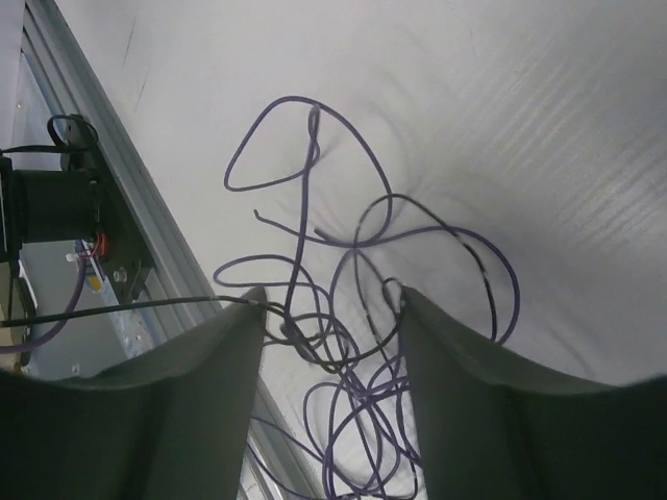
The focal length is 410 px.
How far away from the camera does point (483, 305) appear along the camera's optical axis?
15.5 cm

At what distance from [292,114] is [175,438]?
17.9cm

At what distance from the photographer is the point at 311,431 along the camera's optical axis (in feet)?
0.745

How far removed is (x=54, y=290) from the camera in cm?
53.2

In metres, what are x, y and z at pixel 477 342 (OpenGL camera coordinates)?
(0.033, -0.020, -0.094)

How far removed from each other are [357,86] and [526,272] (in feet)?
0.355

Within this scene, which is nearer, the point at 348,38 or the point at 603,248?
the point at 603,248

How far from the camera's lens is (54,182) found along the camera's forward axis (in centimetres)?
33.8

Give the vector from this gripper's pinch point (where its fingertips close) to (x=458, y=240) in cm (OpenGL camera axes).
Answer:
(5.0, 2.4, -1.0)

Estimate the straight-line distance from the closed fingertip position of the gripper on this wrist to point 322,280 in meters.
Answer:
0.061

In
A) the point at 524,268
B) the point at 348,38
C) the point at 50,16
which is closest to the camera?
the point at 524,268

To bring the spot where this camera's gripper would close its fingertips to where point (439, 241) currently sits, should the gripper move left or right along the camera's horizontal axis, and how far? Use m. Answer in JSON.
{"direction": "right", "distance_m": 0.044}

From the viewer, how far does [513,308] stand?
0.148 meters

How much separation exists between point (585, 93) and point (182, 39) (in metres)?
0.254

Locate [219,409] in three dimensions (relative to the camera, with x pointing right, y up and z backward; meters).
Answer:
(-0.026, -0.035, -0.092)

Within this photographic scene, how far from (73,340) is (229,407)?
0.500 meters

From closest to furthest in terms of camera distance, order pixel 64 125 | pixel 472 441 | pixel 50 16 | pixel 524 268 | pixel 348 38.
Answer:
pixel 472 441, pixel 524 268, pixel 348 38, pixel 64 125, pixel 50 16

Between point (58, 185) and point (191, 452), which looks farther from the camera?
point (58, 185)

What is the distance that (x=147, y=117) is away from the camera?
0.318 m

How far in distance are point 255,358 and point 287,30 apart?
169 mm

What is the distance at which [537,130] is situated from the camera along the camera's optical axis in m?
0.137

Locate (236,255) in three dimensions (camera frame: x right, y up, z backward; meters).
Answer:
(-0.063, 0.000, -0.257)

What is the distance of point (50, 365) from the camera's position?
0.583m

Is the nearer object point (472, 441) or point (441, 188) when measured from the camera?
point (472, 441)

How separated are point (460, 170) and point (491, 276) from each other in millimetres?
42

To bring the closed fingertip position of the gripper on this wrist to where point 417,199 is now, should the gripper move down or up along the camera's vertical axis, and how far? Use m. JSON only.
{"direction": "up", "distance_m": 0.041}

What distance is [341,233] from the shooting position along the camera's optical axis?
19.9 cm
